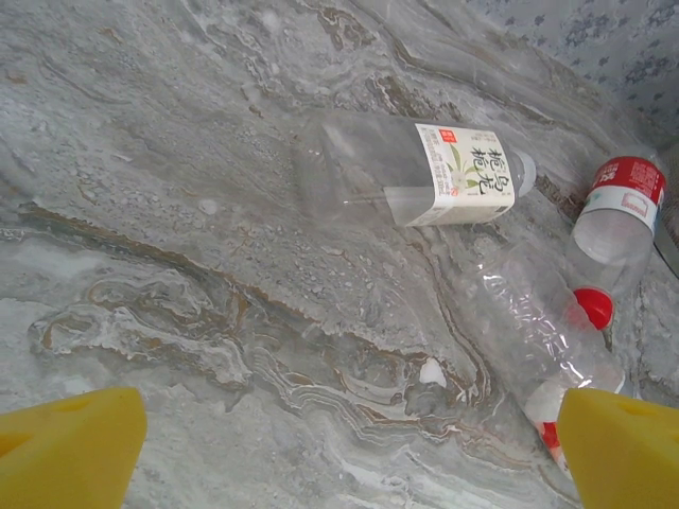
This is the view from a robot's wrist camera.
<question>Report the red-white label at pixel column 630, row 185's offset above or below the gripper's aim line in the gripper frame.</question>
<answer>Down by 3.2 cm.</answer>
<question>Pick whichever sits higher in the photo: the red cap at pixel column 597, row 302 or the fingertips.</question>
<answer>The red cap at pixel column 597, row 302.</answer>
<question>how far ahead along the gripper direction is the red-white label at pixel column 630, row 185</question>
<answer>29.9 cm.</answer>
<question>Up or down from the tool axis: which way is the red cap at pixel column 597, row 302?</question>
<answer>Down.</answer>
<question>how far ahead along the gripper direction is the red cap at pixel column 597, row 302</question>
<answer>20.0 cm.</answer>
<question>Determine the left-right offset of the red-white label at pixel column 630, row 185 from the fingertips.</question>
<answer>Right by 25.5 cm.</answer>
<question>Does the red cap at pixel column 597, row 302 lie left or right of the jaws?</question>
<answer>Right.</answer>
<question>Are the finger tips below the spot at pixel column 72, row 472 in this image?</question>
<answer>No.</answer>
